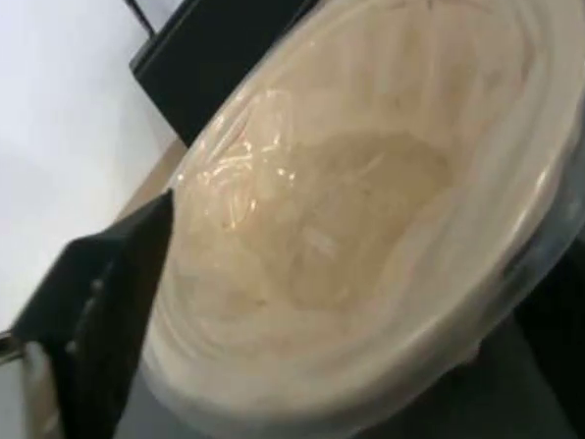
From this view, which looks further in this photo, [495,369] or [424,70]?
[424,70]

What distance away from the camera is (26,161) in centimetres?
58.4

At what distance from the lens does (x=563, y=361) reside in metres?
0.106

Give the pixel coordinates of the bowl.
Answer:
[402,179]

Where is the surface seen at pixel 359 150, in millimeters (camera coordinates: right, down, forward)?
(28, -22, 201)

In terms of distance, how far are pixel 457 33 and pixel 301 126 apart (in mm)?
86

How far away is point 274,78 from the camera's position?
23.7 centimetres

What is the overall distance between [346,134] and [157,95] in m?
0.312

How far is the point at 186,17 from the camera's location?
0.468m

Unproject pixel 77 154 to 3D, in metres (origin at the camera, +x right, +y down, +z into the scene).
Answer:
(-0.273, -0.062, 0.604)

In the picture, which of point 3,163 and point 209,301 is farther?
point 3,163

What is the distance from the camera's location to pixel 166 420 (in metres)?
0.268

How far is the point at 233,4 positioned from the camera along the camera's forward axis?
48.2cm

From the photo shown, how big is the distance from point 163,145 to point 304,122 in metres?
0.454

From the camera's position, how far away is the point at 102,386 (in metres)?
0.093

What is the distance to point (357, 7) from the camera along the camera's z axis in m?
0.202

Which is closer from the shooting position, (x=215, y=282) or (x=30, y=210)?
(x=215, y=282)

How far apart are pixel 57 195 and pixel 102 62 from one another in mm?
139
